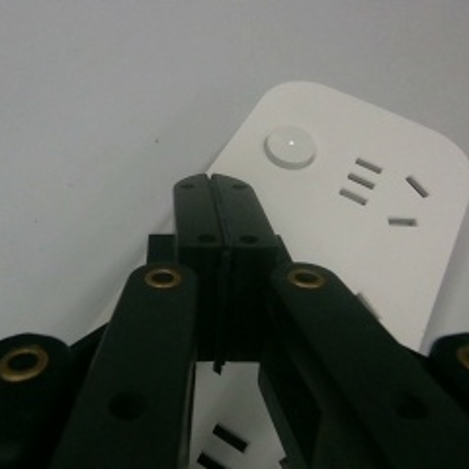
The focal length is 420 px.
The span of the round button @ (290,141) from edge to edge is 1.5 cm.
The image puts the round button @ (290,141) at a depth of 12.3 cm.
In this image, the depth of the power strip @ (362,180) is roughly 11.9 cm.
